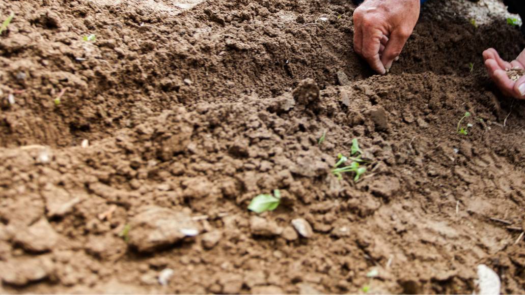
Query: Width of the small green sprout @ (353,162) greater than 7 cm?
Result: no
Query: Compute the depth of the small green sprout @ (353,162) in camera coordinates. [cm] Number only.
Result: 63.7
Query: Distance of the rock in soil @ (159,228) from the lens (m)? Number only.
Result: 0.534
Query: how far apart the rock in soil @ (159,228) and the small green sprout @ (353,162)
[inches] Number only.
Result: 9.1
